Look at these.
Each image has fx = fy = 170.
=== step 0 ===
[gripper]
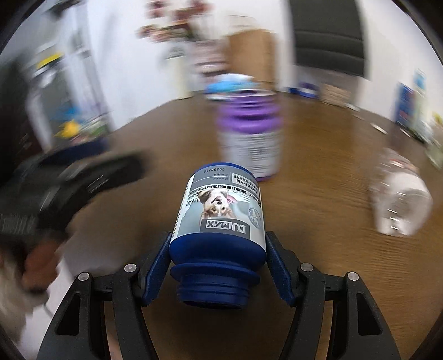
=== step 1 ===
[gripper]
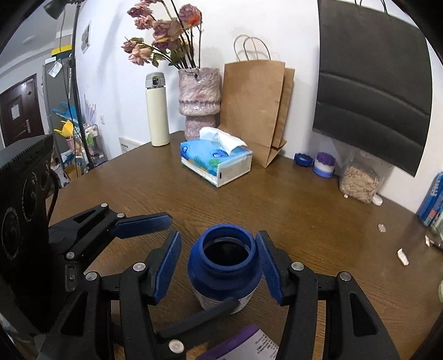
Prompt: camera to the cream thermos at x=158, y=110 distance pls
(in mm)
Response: 472

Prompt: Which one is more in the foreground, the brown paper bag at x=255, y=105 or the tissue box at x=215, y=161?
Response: tissue box

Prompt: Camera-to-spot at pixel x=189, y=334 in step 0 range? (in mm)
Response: 89

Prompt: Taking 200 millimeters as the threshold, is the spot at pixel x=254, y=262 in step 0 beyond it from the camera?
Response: no

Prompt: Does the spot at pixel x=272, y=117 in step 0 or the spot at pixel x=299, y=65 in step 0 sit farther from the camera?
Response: spot at pixel x=299, y=65 in step 0

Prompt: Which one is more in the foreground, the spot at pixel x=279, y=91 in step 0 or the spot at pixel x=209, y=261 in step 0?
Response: spot at pixel x=209, y=261 in step 0

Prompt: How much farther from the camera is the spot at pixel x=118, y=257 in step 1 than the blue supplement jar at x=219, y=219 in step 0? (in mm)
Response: 102

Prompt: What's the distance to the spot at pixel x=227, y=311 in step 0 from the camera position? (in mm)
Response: 102

